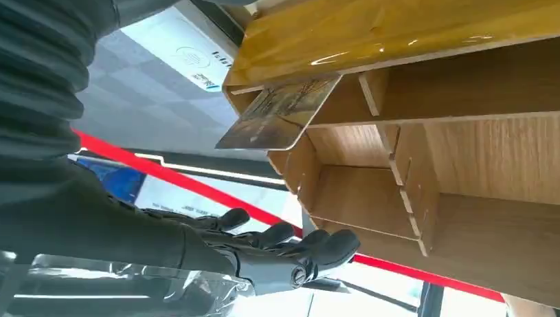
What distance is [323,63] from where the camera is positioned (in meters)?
0.147

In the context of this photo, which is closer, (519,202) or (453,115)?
(453,115)

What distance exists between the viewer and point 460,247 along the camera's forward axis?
0.203 m

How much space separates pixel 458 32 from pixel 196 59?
7.91 inches

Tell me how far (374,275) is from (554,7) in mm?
3679

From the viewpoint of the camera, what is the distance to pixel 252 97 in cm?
21.3

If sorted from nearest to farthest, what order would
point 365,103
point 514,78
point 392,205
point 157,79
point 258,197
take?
point 514,78, point 365,103, point 392,205, point 157,79, point 258,197

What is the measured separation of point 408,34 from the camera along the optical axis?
0.389ft

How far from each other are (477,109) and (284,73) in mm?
93

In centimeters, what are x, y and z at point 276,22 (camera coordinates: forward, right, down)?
(19.0, -0.2, -8.7)

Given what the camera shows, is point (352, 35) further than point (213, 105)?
No

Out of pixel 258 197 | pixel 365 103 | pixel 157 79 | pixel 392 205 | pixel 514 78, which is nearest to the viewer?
pixel 514 78

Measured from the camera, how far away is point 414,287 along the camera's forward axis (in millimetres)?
3092

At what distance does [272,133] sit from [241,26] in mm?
134

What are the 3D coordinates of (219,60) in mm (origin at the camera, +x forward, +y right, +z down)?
(240, -49, -79)

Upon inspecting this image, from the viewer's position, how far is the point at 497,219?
0.198 m

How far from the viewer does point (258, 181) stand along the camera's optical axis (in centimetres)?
362.4

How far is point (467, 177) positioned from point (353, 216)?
0.280ft

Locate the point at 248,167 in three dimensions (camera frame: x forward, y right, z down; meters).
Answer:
(3.749, -0.397, 0.113)

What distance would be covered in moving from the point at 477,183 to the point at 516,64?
0.109m

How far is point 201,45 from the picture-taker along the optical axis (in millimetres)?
228

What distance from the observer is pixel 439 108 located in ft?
0.428
